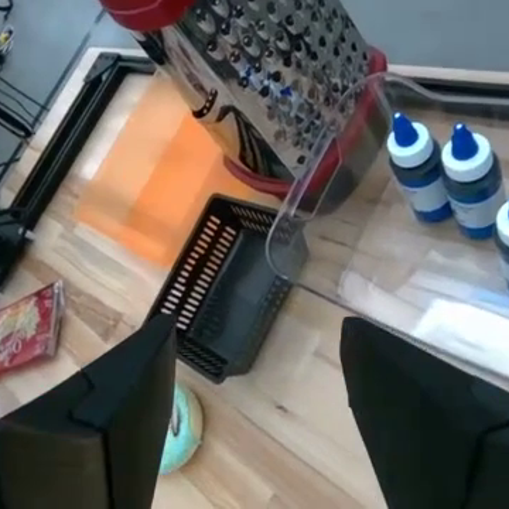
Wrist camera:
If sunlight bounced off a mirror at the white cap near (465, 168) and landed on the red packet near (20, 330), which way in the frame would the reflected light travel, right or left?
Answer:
Left
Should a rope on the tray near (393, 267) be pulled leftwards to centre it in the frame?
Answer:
Yes
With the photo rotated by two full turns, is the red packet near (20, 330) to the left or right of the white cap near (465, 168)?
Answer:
Left
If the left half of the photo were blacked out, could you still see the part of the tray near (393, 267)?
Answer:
Yes
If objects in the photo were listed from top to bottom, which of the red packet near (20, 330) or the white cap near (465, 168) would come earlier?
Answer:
The white cap
